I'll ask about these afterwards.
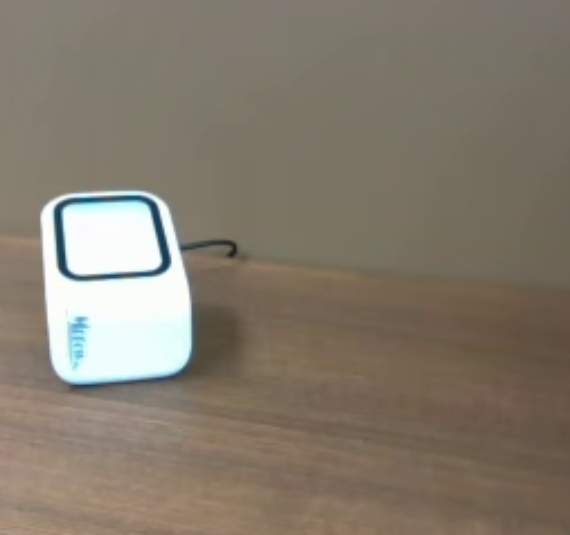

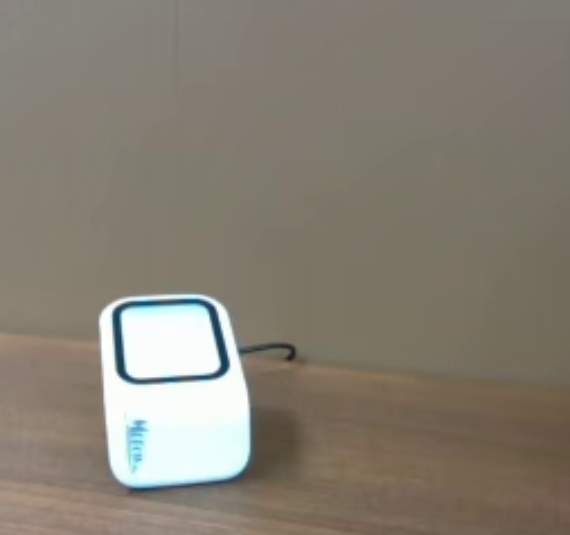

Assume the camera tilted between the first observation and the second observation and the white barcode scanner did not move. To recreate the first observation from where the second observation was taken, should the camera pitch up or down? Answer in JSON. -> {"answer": "down"}
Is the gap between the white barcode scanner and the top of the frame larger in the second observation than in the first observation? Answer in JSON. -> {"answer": "yes"}
